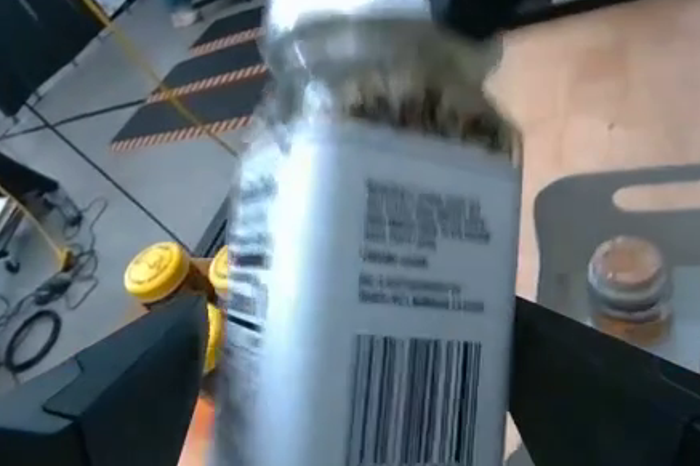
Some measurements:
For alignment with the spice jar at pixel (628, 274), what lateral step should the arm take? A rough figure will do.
right by 0.16m
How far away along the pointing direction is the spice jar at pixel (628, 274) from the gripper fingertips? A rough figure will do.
0.14m
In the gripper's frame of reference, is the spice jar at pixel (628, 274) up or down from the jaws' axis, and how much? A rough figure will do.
down by 0.05m
